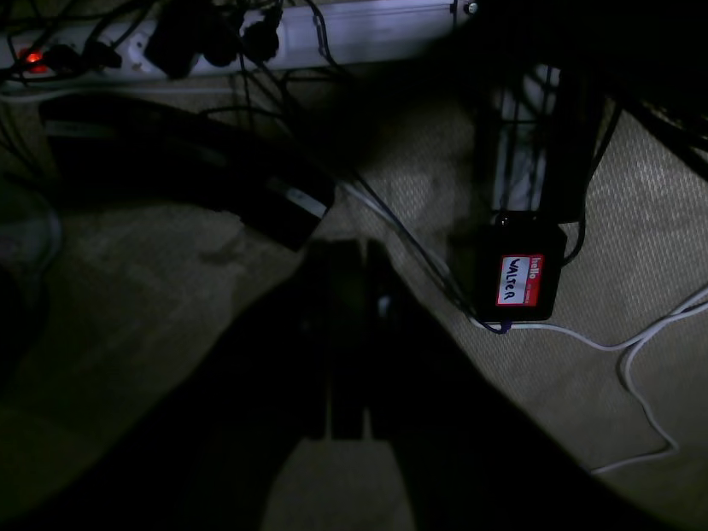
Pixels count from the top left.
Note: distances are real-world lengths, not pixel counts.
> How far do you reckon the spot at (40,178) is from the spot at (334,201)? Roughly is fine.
0.39 meters
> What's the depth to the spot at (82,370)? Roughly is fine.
0.74 meters
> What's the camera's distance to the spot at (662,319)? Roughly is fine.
0.75 meters
